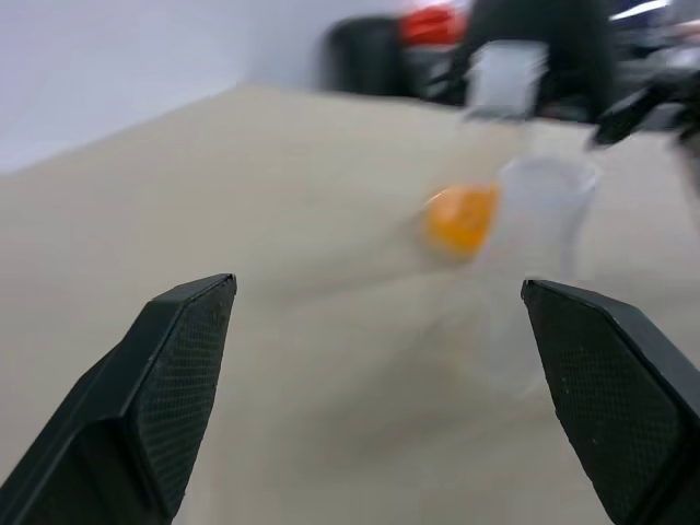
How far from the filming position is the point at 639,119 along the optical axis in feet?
1.043

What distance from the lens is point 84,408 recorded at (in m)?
0.056

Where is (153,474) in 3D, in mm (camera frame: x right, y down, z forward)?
(-28, 30, 61)

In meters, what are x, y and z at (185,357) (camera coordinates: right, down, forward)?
(-0.027, 0.015, 0.071)

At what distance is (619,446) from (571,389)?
0.015m

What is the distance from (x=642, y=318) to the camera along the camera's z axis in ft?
0.235

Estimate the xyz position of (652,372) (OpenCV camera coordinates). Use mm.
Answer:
(44, 16, 62)

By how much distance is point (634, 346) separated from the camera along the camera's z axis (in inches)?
2.53

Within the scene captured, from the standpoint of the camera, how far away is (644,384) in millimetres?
63

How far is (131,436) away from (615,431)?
0.240 ft

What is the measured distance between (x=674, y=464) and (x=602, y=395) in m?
0.016

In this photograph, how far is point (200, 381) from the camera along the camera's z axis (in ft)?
0.261

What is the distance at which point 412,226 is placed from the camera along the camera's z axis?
39.0 centimetres

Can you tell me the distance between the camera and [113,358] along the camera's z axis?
0.063 m

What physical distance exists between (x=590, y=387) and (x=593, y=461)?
12 mm

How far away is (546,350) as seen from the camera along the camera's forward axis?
0.304 ft
